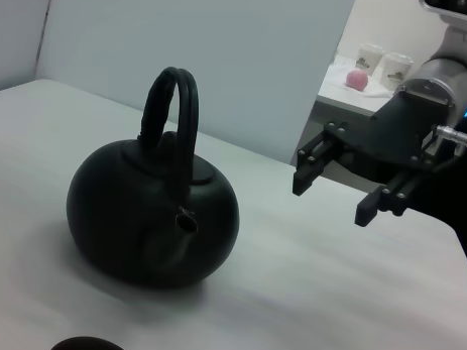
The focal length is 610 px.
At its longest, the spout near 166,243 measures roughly 4 cm.
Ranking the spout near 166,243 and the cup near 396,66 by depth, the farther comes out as the cup.
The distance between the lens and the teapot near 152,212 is 39 cm.
